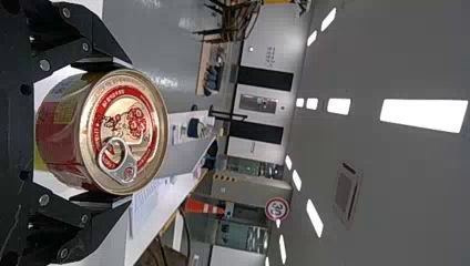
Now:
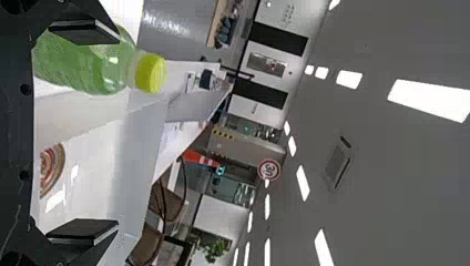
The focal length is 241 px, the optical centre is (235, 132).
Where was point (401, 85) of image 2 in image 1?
[391, 104]
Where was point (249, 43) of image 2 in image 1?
[239, 86]
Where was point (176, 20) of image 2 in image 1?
[163, 75]
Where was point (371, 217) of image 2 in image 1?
[394, 247]
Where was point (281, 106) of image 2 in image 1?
[279, 142]
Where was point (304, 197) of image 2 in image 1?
[318, 233]
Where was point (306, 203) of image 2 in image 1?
[322, 239]
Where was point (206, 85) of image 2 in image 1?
[195, 134]
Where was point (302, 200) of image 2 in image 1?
[316, 236]
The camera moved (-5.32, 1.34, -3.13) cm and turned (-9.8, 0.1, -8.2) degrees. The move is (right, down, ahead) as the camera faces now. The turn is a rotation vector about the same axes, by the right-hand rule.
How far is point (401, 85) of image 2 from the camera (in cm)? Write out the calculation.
Same point in image 1: (391, 104)
Lens distortion: small
Without the rotation = (391, 104) rotated by (9.8, -0.1, 8.2) degrees = (400, 85)
Shift in x = 400 - 401 = -1 px, too small to triangulate
Estimated depth ≈ 289.0 cm
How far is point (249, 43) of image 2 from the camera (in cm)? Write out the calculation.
Same point in image 1: (239, 86)
Lens distortion: small
Without the rotation = (239, 86) rotated by (9.8, -0.1, 8.2) degrees = (249, 43)
Shift in x = 249 - 249 = 0 px, too small to triangulate
Estimated depth ≈ 1016.9 cm
